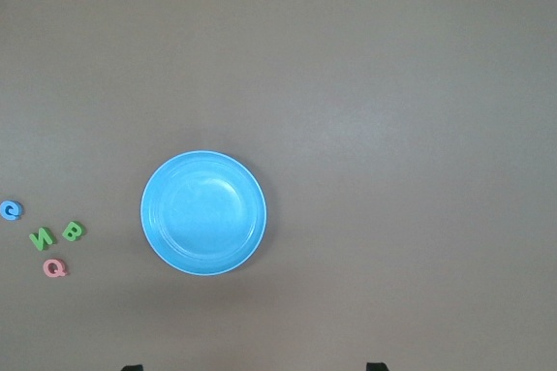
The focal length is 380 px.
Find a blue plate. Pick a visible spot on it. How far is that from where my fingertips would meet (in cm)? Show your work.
Where the fingertips would meet: at (255, 370), depth ≈ 16.4 cm
Blue plate: at (203, 213), depth ≈ 61.1 cm
Forward = object depth - fingertip depth = 61.1 - 16.4 = 44.7 cm
Right of the fingertips ≈ -11.3 cm
Down from the fingertips ≈ -9.3 cm
Straight-line distance = √(forward² + right² + down²) = √(44.7² + (-11.3)² + (-9.3)²) = 47.0 cm
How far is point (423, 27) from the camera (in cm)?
56.8
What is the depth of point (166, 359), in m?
0.66
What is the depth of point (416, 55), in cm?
57.5
